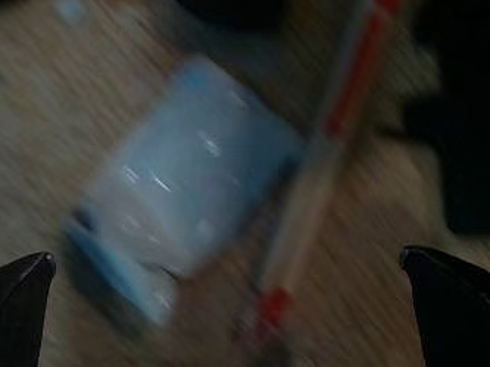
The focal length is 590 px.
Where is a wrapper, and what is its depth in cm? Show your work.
Position in the image: (187, 182)
Edge pixels: (90, 294), (255, 95)
Size in pixels = √((255 − 90)² + (294 − 95)²) = 259 px
Actual size ≈ 6.9 cm
Depth = focal length × actual size ÷ size in pixels = 590 × 6.9 ÷ 259 = 15.7 cm
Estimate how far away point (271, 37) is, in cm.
16.2
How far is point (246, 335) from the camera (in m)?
0.15
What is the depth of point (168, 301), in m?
0.15
